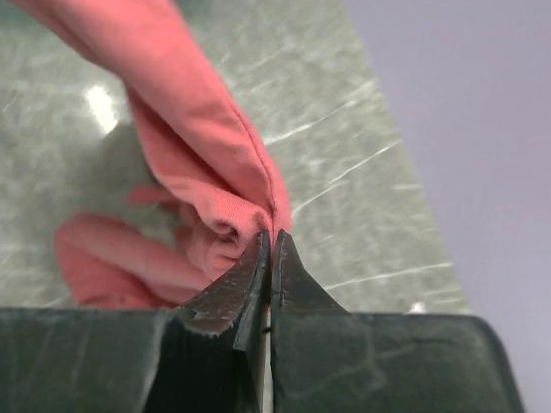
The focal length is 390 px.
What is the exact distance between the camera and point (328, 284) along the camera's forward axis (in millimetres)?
595

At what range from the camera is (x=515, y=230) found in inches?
22.83

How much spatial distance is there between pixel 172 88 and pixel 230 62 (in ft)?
1.581

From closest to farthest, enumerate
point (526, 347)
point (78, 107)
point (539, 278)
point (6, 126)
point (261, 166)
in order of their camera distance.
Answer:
point (261, 166)
point (6, 126)
point (78, 107)
point (539, 278)
point (526, 347)

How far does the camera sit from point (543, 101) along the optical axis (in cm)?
49.1

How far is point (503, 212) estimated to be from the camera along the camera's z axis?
588mm

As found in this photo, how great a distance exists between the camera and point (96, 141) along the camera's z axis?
0.504 meters

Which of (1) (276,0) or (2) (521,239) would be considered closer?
(2) (521,239)

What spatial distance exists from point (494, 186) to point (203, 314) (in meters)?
0.622

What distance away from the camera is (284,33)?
0.655m

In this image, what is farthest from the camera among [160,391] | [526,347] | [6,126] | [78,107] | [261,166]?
[526,347]

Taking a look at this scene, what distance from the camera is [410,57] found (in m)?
0.642

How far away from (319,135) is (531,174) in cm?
31.6

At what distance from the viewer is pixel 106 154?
19.93 inches

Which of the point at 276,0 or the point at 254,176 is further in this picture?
the point at 276,0

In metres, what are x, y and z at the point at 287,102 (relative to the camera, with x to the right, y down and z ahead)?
(0.019, -0.169, 0.630)

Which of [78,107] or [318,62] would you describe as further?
[318,62]

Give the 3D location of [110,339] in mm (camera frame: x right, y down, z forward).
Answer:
(-14, 11, 33)

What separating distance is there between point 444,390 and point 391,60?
0.728 meters

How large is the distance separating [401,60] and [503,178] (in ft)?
0.852

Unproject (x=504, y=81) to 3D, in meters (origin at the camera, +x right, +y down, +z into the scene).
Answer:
(0.319, -0.173, 0.524)

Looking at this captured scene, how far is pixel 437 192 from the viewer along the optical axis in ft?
2.237

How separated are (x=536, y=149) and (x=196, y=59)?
0.532 meters
